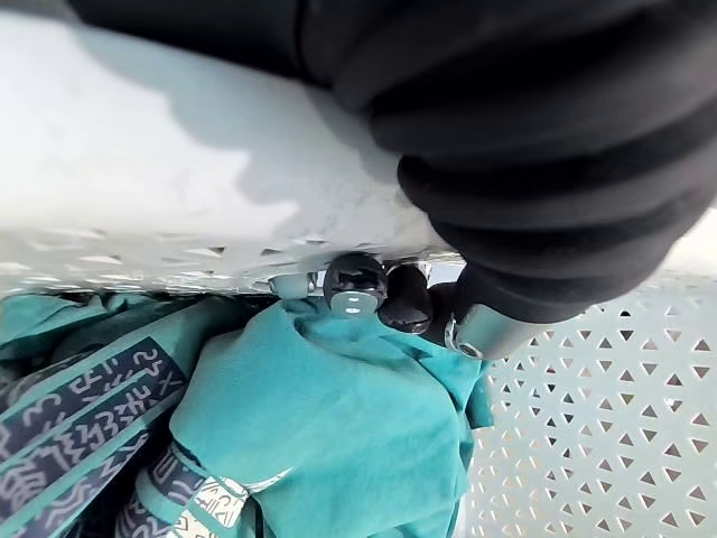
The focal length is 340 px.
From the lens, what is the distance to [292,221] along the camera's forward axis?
75mm

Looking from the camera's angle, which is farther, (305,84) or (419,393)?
(419,393)

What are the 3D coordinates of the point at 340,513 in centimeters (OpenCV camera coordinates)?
(-1.1, 9.2, 13.2)

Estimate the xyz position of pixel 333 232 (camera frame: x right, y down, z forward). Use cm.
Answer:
(-0.9, -1.1, 8.2)

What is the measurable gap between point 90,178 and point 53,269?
65mm

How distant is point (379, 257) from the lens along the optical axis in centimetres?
9.6

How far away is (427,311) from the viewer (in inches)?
3.92

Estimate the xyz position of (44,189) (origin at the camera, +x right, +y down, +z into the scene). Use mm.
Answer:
(-60, -16, 62)

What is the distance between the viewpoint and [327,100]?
64 millimetres

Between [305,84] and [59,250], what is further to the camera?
[59,250]

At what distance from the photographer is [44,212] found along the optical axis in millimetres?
65

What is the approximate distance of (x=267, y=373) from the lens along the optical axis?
0.364ft

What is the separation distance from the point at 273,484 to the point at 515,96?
0.139 m

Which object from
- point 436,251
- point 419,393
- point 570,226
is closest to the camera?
point 570,226

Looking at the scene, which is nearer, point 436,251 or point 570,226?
point 570,226

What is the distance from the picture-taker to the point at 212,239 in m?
0.076

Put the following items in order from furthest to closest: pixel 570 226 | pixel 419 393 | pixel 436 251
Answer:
pixel 419 393 > pixel 436 251 > pixel 570 226

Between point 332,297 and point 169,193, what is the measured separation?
0.043 meters

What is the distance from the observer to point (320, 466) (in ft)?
0.417

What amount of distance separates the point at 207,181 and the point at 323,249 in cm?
3.1

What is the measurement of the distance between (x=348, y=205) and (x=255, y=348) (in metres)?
0.064

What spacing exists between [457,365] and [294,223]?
0.353ft

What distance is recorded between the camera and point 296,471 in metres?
0.124
